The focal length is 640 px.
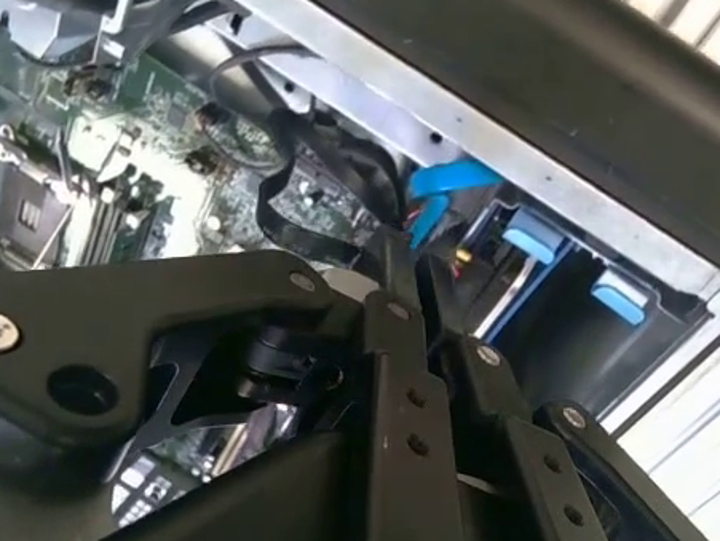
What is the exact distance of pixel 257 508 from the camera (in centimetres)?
7.2

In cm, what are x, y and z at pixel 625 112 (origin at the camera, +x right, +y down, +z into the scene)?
(6.5, -3.9, 15.3)

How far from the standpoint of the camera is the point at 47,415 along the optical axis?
0.066 m

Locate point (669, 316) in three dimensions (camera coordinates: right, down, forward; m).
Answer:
(0.092, 0.014, 0.183)

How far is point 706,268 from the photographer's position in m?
0.161

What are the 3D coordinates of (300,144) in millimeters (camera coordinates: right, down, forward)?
(-31, -67, 342)

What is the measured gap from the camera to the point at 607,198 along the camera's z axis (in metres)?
0.162

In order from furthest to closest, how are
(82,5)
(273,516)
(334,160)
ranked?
(334,160), (82,5), (273,516)

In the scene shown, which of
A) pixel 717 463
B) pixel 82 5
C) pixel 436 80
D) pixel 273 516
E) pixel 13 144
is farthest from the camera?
pixel 13 144

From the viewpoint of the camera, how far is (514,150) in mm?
165

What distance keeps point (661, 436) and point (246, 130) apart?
303 mm

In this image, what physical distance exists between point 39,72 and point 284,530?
38.9cm

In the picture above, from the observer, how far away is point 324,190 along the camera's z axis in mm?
353

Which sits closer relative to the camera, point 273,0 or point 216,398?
point 216,398

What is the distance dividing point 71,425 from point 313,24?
0.432ft

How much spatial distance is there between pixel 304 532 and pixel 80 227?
0.391 metres

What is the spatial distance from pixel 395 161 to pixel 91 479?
0.922 ft

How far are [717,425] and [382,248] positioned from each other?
0.306m

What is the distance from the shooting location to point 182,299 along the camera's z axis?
93 millimetres

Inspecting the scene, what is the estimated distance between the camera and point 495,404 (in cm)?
10.9

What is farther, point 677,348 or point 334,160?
point 334,160

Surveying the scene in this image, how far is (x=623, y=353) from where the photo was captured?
0.214m

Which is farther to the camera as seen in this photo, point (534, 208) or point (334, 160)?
point (334, 160)
